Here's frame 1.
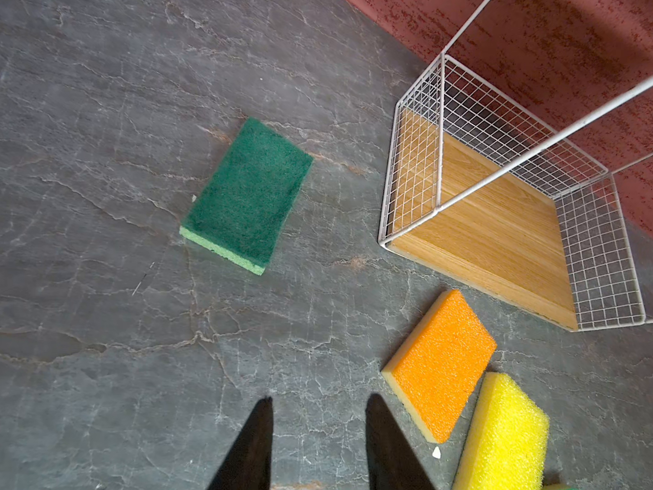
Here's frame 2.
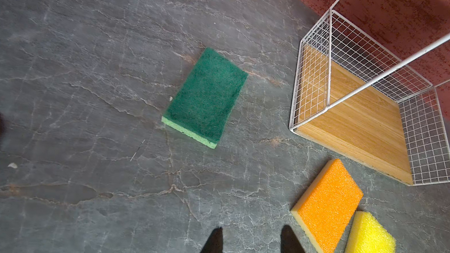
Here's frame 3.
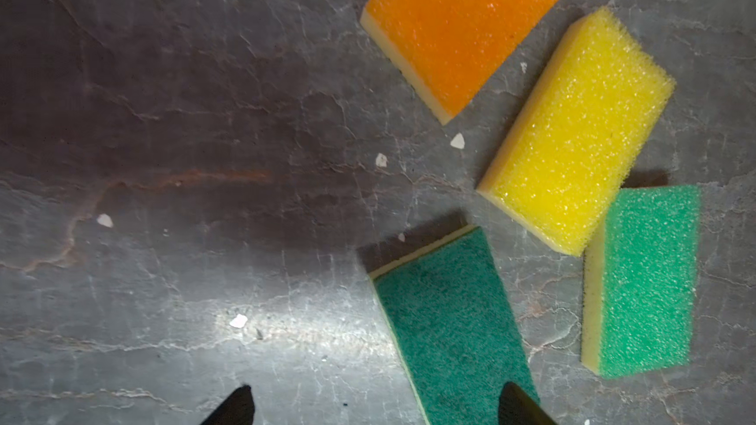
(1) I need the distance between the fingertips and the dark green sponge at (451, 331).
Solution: roughly 8.3 cm
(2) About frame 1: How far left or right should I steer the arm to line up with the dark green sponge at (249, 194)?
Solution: 5.4 cm to the left
